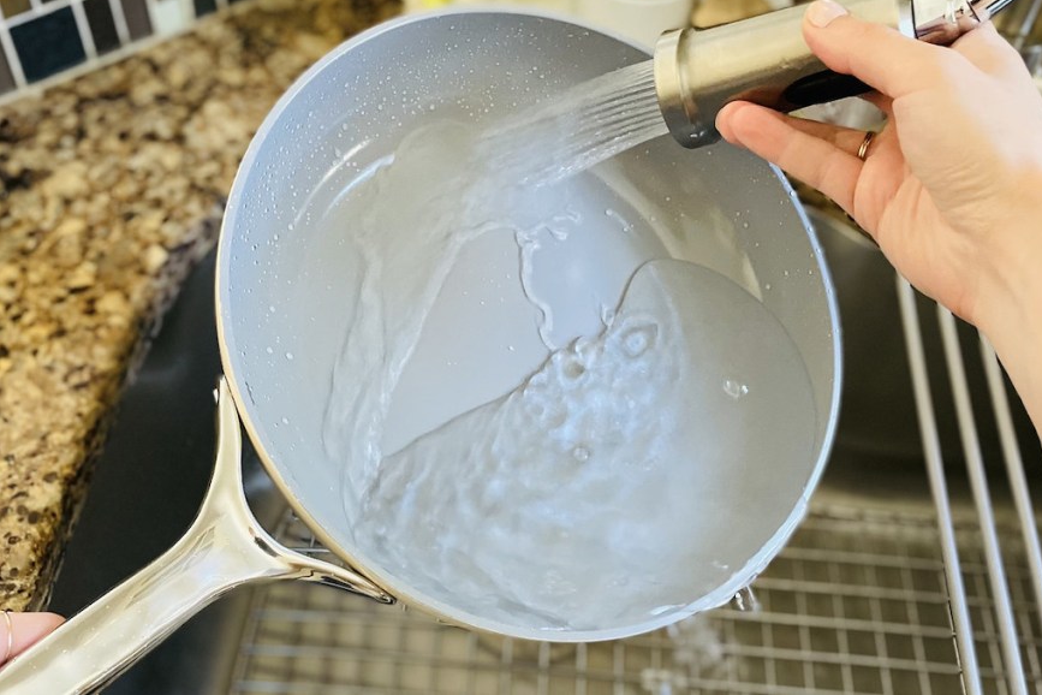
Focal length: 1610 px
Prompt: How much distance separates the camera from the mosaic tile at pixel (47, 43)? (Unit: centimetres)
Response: 93

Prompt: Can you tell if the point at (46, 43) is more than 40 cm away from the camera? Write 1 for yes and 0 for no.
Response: 1

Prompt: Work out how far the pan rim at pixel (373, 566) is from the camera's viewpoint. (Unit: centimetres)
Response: 67

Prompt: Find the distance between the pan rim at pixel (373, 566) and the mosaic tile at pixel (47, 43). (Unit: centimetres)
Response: 43

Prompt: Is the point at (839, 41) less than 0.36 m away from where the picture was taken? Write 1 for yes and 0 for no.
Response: 0

